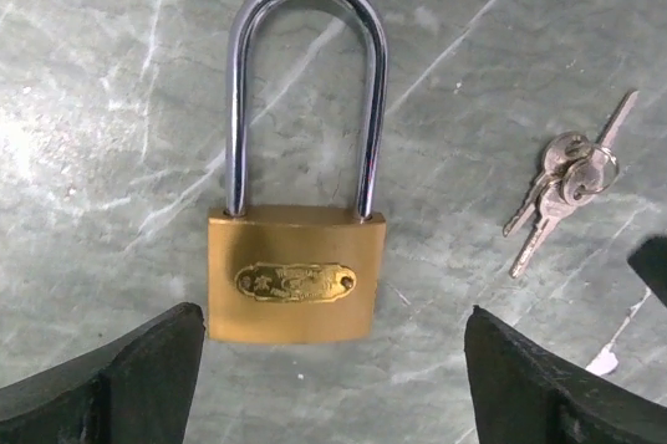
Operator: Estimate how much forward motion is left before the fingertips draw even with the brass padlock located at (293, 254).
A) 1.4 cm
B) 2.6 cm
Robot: B)
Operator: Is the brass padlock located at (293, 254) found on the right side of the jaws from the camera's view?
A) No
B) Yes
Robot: A)
